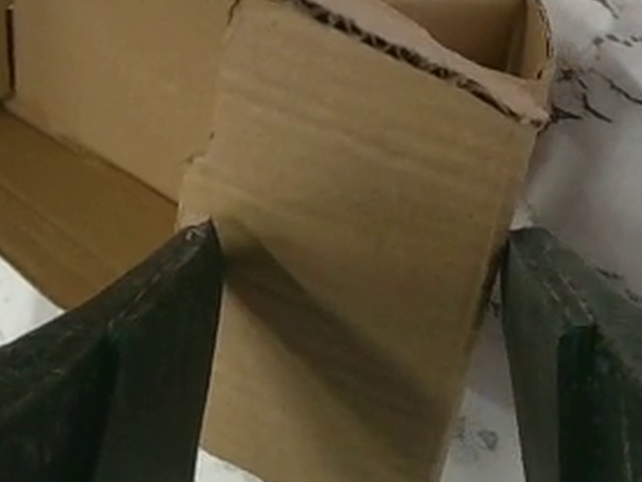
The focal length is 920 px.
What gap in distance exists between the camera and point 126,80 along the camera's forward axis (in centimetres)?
25.4

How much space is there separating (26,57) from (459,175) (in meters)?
0.190

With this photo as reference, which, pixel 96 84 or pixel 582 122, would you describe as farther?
pixel 96 84

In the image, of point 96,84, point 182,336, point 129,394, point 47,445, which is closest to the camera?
point 47,445

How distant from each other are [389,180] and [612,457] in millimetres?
65

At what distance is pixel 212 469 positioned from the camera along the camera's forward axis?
10.12 inches

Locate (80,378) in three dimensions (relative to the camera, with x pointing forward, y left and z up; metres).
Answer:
(0.090, 0.022, -0.013)

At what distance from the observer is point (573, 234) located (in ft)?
0.624

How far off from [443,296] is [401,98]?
0.102ft

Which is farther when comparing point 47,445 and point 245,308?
point 245,308

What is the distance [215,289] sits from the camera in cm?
14.2

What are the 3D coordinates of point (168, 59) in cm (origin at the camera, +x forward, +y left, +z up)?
(24.2, 4.0, 4.8)

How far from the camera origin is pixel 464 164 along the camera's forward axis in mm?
130

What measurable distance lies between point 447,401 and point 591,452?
6.1cm

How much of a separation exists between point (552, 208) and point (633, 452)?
12.7 cm

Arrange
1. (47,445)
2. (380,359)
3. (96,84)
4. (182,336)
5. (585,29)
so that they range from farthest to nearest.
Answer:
(96,84)
(585,29)
(380,359)
(182,336)
(47,445)

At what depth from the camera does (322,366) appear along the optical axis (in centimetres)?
15.5

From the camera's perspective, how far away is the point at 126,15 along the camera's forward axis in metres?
0.246

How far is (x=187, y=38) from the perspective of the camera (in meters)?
0.235

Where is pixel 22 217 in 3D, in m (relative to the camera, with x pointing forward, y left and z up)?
(0.247, 0.078, 0.007)

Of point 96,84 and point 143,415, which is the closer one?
point 143,415

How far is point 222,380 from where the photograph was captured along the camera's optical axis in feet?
0.541
